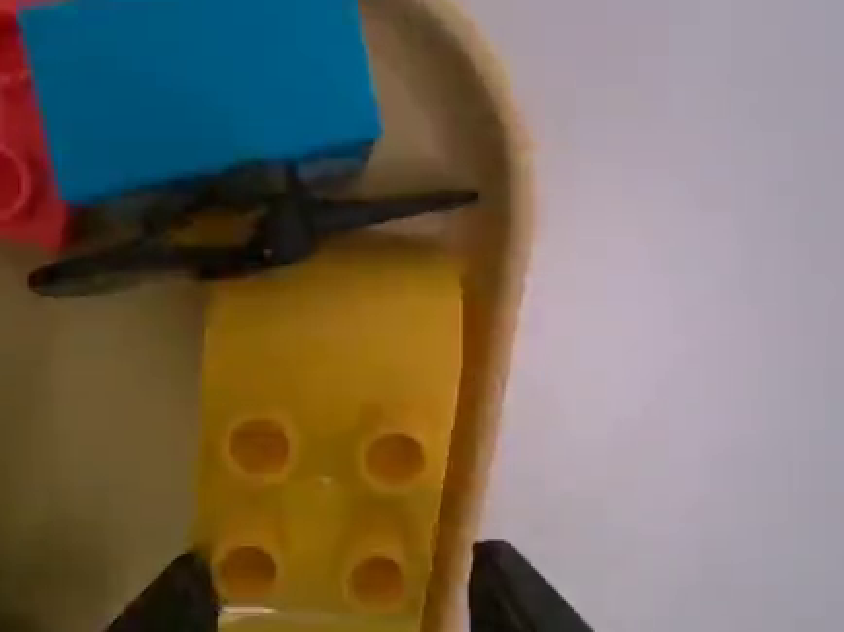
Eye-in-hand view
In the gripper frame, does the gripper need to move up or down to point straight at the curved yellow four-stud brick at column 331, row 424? up
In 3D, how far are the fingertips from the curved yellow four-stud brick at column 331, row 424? 21 mm
